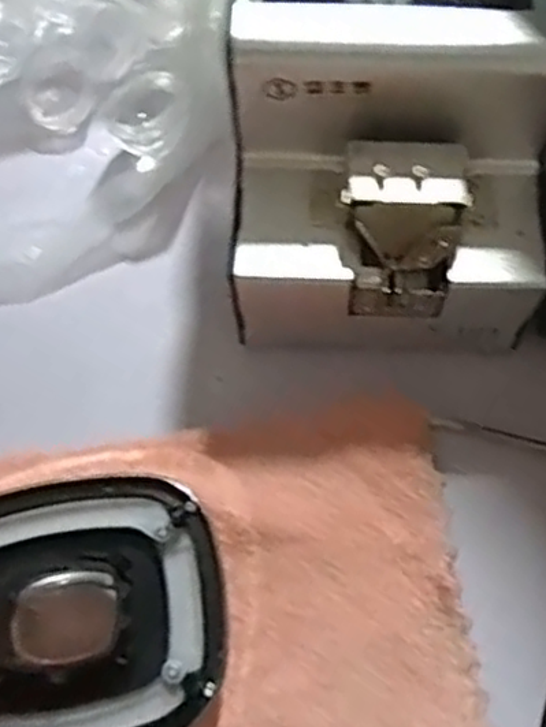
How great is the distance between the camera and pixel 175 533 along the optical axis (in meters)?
0.356

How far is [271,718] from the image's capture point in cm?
35.9

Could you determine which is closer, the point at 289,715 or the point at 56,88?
the point at 289,715

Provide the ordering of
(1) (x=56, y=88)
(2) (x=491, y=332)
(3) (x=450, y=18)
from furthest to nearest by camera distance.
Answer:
(1) (x=56, y=88) → (2) (x=491, y=332) → (3) (x=450, y=18)

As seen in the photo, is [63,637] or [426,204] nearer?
[426,204]

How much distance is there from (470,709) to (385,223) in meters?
0.192

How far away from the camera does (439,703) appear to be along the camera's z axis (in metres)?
0.357

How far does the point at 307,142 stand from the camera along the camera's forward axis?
1.204 feet

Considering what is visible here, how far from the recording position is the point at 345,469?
15.31 inches

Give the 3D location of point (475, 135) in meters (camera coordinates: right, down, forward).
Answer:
(0.080, -0.090, 0.336)

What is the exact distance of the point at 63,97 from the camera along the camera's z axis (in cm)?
45.2

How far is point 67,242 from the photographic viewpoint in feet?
1.423

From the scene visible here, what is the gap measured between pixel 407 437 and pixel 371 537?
0.046 meters

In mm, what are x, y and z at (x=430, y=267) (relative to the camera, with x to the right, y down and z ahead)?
(61, -38, 339)

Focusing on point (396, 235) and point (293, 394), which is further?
point (293, 394)

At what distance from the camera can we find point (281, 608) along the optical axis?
0.373m

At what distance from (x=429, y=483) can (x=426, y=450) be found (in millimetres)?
15

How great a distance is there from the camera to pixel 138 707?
1.113 ft

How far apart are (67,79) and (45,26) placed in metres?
0.042

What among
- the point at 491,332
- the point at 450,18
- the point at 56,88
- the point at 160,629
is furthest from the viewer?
the point at 56,88

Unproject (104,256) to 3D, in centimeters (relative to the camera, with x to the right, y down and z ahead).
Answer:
(-8.2, -5.3, 43.3)

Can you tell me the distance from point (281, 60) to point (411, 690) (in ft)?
0.808

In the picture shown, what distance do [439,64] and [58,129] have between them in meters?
0.228
